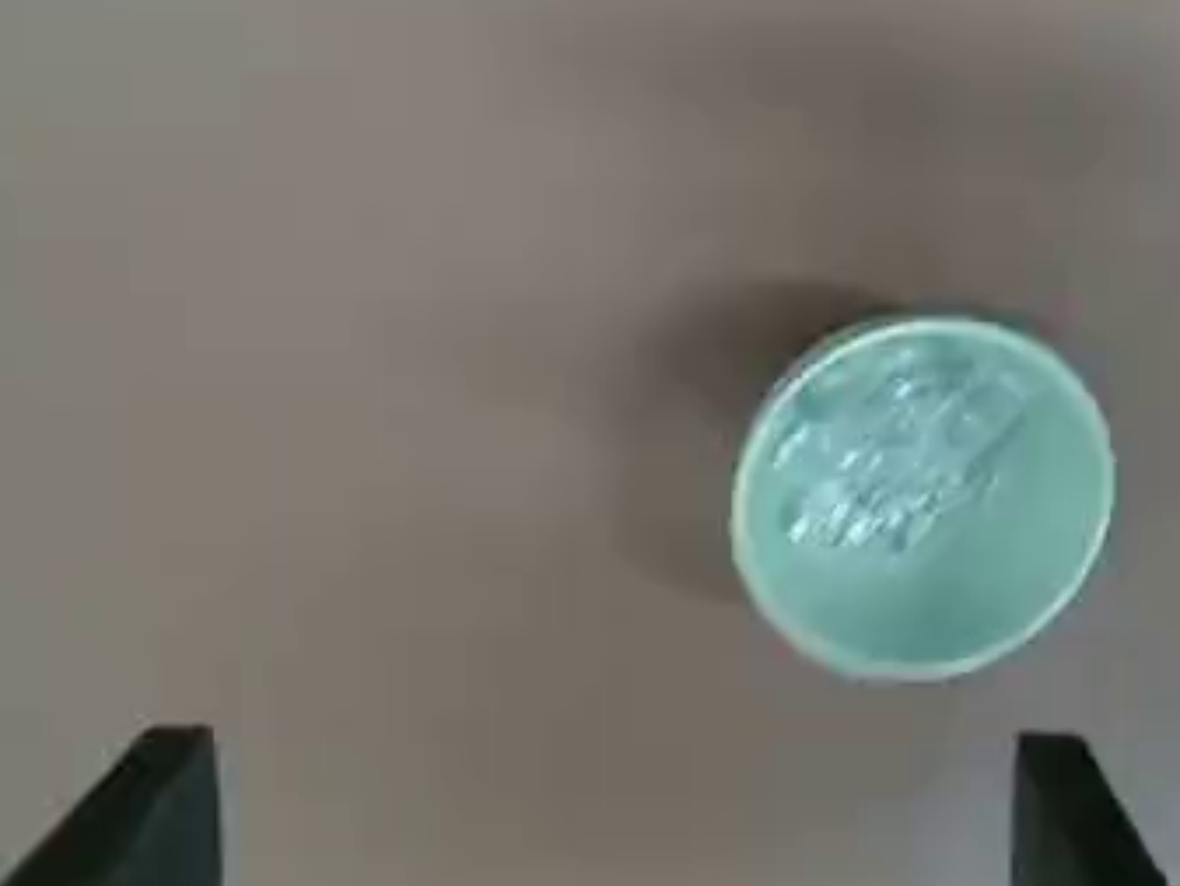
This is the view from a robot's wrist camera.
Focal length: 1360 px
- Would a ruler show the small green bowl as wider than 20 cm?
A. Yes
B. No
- B. No
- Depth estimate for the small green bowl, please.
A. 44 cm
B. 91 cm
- A. 44 cm
